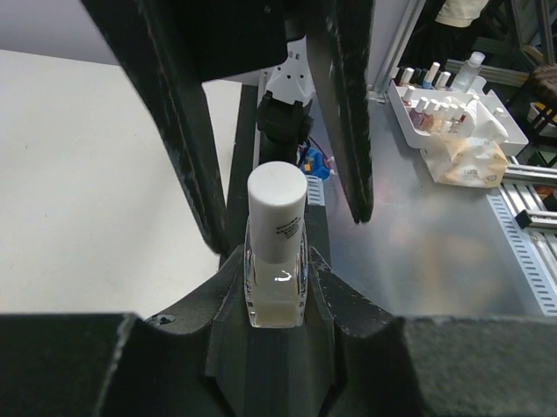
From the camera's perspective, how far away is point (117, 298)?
1.459 feet

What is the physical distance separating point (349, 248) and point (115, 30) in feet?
1.641

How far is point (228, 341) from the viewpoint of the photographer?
3.17 inches

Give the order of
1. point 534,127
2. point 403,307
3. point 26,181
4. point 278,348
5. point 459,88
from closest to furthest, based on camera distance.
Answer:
point 278,348
point 403,307
point 26,181
point 459,88
point 534,127

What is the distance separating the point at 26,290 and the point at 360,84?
1.633ft

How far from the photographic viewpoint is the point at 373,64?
811 millimetres

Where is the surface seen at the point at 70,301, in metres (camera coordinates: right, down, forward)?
(-0.264, 0.118, 0.433)

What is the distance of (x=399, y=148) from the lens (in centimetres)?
73.0

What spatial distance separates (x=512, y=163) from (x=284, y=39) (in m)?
0.782

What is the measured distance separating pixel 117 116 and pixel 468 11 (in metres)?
1.560

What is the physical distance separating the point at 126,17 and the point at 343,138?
0.227 ft

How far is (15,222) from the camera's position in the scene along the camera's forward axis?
48.9cm

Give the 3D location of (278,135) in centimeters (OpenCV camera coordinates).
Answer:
(0.1, -11.4, 54.4)

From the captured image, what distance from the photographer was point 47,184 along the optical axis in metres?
0.538

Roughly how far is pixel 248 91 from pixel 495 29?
2.877 m

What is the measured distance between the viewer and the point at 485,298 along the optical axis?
0.533 meters

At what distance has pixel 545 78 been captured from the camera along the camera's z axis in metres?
1.424

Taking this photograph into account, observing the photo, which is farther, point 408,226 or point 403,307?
point 408,226

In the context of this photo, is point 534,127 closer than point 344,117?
No

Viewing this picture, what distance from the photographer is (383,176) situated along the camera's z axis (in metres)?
0.670

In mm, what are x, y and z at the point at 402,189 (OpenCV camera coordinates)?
(238, -37, 656)

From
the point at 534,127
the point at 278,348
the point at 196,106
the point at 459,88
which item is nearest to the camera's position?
the point at 196,106
